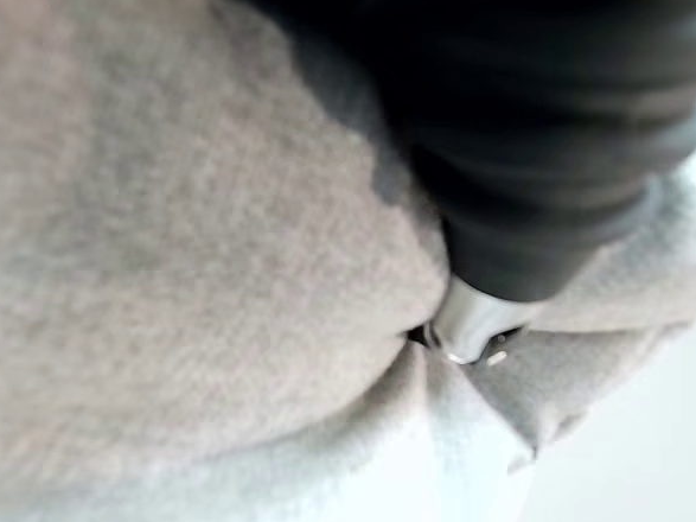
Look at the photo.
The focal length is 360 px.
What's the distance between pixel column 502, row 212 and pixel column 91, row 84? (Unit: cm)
6.1 cm.
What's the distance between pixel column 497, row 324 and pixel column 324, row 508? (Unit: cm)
5.3 cm.
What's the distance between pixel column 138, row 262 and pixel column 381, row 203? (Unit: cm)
4.0 cm.
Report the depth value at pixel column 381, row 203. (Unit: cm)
6.6 cm.
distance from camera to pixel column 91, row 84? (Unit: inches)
1.8 in.
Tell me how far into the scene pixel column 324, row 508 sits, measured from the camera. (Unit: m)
0.074 m.
